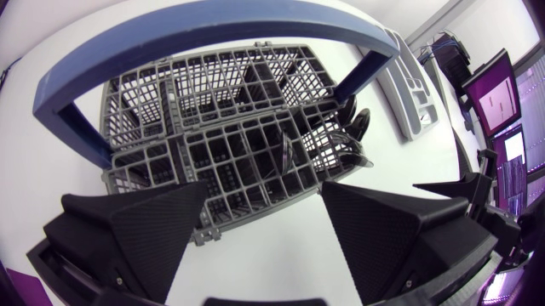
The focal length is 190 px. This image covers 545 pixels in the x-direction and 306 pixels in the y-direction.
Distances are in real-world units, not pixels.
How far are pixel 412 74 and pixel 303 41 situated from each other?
17.46 inches

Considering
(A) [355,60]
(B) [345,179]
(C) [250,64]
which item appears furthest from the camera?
(A) [355,60]

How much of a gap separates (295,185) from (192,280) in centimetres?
19.0

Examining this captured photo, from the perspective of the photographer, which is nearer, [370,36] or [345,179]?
[370,36]

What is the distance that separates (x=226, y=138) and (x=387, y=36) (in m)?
0.134

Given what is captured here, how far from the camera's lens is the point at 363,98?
0.378m

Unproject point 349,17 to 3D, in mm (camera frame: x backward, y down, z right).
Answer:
(-71, -57, 40)

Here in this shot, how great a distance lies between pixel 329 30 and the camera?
0.063 metres

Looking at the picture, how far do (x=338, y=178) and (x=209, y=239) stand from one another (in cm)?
11.4

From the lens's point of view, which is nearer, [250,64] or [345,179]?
[250,64]

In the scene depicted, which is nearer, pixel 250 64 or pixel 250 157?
pixel 250 157

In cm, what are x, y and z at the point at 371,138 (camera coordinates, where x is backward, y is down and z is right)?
(-34.6, 0.1, 21.6)

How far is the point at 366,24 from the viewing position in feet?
0.254

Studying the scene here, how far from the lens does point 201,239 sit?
110 millimetres

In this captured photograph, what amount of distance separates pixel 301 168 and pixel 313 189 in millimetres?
19

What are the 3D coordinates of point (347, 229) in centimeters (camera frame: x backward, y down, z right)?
(-7.8, 4.3, 3.9)

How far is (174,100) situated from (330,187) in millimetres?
128

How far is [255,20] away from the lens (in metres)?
0.050

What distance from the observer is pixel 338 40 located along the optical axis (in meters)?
0.072

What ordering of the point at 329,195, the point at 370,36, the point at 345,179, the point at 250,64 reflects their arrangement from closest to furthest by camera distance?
the point at 370,36 → the point at 329,195 → the point at 250,64 → the point at 345,179

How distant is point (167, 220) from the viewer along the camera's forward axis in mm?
65

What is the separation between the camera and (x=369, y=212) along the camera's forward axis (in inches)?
2.42

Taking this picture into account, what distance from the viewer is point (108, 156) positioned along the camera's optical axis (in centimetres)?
10.5
